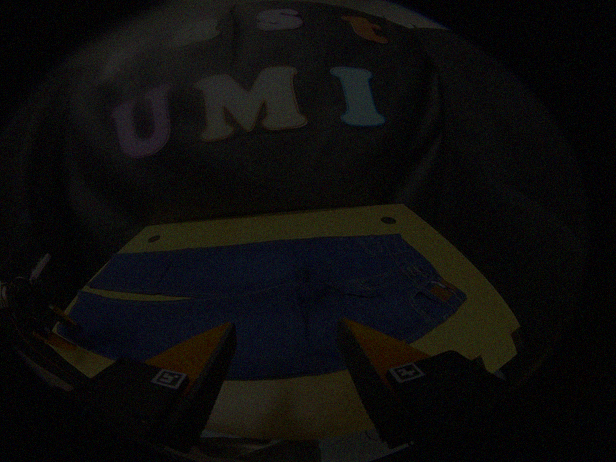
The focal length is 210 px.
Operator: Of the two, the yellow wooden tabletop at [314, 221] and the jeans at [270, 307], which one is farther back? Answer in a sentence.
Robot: Of the two, the yellow wooden tabletop at [314, 221] and the jeans at [270, 307], the farther is the yellow wooden tabletop.
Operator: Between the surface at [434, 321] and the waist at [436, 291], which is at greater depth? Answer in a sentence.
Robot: Of the surface at [434, 321] and the waist at [436, 291], the one farther from the camera is the waist at [436, 291].
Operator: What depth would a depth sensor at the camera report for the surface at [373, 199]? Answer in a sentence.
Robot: The z-distance from the camera to the surface at [373, 199] is 28.4 inches.
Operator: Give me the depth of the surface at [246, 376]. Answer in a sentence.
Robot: The camera is separated from the surface at [246, 376] by 8.7 inches.
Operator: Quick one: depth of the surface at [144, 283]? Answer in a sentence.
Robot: In this image, the depth of the surface at [144, 283] is roughly 15.0 inches.
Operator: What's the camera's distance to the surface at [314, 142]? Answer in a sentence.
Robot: The camera is separated from the surface at [314, 142] by 23.0 inches.
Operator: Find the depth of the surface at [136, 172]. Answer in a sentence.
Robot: Measured from the camera, the surface at [136, 172] is 19.8 inches away.
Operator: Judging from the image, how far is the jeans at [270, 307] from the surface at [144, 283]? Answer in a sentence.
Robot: From the jeans at [270, 307] to the surface at [144, 283] it is 13.5 inches.
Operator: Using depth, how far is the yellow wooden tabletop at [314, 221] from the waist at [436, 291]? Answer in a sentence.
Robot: Taking depth into account, the yellow wooden tabletop at [314, 221] and the waist at [436, 291] are 16.5 inches apart.
